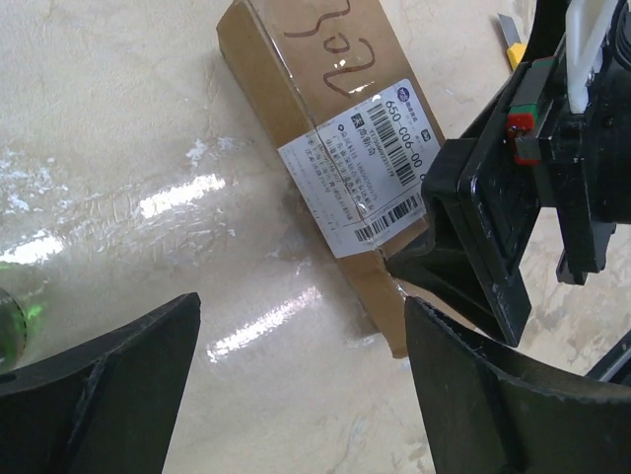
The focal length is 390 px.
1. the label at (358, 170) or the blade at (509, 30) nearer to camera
the label
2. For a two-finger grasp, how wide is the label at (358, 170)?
9 cm
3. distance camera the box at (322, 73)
20 cm
